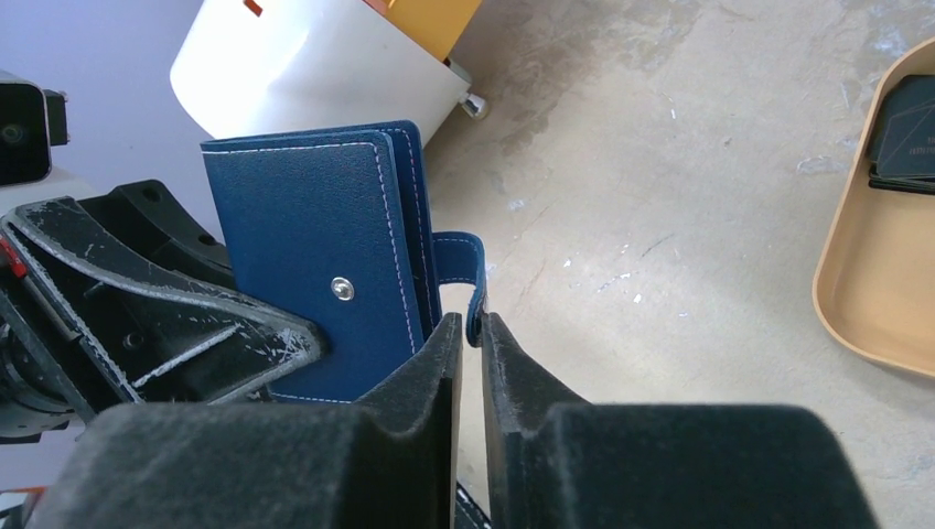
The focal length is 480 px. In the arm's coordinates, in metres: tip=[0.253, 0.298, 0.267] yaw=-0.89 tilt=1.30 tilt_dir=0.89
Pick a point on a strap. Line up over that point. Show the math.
Strap: at (459, 261)
Going straight down, the gripper lands at: (692, 385)
Gap right in the image ≈ -0.012 m
Gap up in the image ≈ 0.025 m
Image right, in the arm's axes = (cos(yaw), sin(yaw)) = (cos(-0.89), sin(-0.89)) = (0.629, -0.777)
Image up, in the arm's axes = (-sin(yaw), cos(yaw)) = (0.777, 0.629)
Move = gap right * image right + gap up * image up = -0.012 * (0.629, -0.777) + 0.025 * (0.777, 0.629) = (0.012, 0.025) m
Goal = tip + move = (0.253, 0.298) + (0.012, 0.025) = (0.265, 0.323) m
Length of the move = sqrt(0.012^2 + 0.025^2) = 0.028 m
Lined up before the move (within 0.02 m)? 0.028 >= 0.02, so no
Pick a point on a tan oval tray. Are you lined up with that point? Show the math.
Tan oval tray: at (874, 276)
Going straight down, the gripper lands at: (692, 385)
Gap right in the image ≈ 0.116 m
Gap up in the image ≈ 0.056 m
Image right, in the arm's axes = (cos(yaw), sin(yaw)) = (cos(-0.89), sin(-0.89)) = (0.629, -0.777)
Image up, in the arm's axes = (-sin(yaw), cos(yaw)) = (0.777, 0.629)
Move = gap right * image right + gap up * image up = 0.116 * (0.629, -0.777) + 0.056 * (0.777, 0.629) = (0.116, -0.055) m
Goal = tip + move = (0.253, 0.298) + (0.116, -0.055) = (0.369, 0.243) m
Length of the move = sqrt(0.116^2 + (-0.055)^2) = 0.128 m
Lined up (within 0.02 m)? 0.128 >= 0.02, so no
